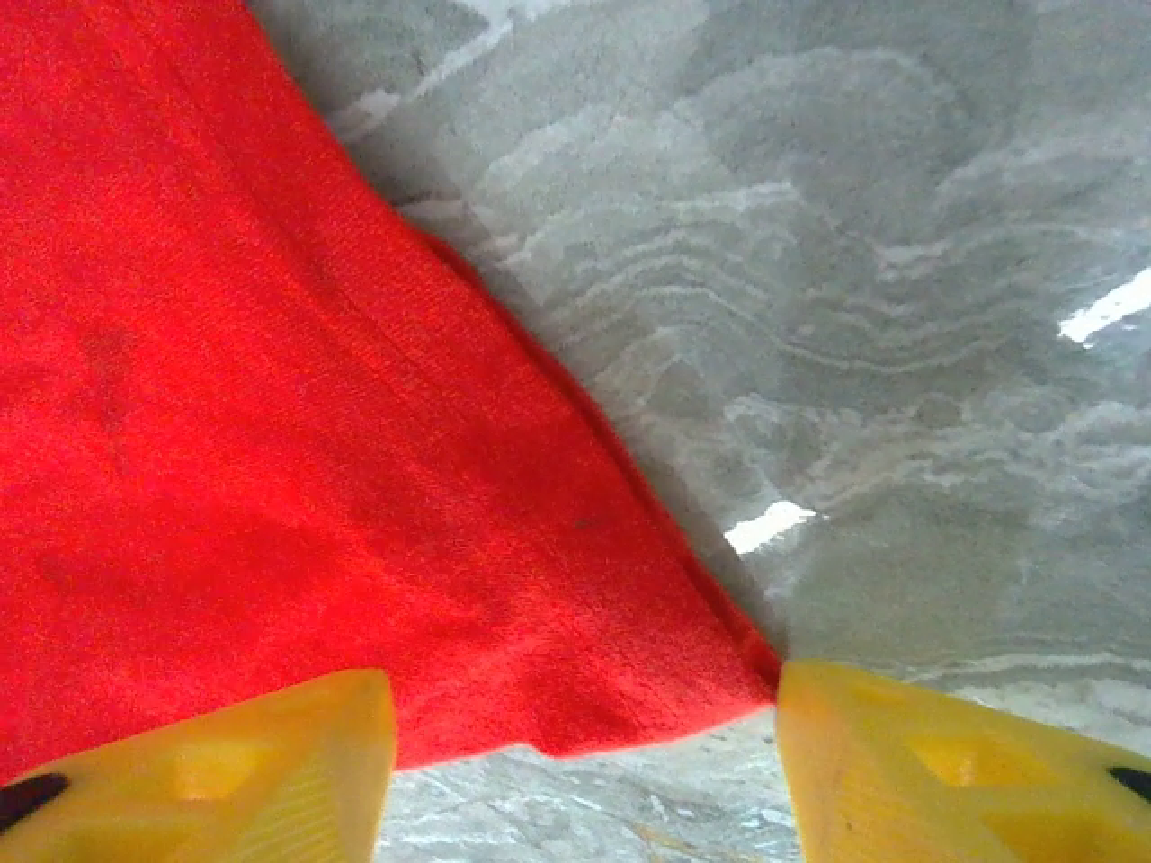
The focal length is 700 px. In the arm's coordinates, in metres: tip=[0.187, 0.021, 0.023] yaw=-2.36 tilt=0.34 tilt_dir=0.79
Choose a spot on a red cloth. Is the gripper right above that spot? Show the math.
Red cloth: pixel (294, 459)
Spot straight below the gripper: (606, 651)
Offset right in the picture ≈ -0.048 m
Offset up in the picture ≈ 0.024 m
Picture right, in the arm's axes = (cos(yaw), sin(yaw)) = (cos(-2.36), sin(-2.36)) = (-0.710, -0.704)
Picture up, in the arm's axes = (-sin(yaw), cos(yaw)) = (0.704, -0.710)
Move = offset right × picture right + offset up × picture up = -0.048 × (-0.710, -0.704) + 0.024 × (0.704, -0.710) = (0.051, 0.017) m
Target = tip + move = (0.187, 0.021) + (0.051, 0.017) = (0.238, 0.038) m
Distance to move = √(0.051² + 0.017²) = 0.054 m
Lined up (within 0.02 m)? 0.054 ≥ 0.02, so no
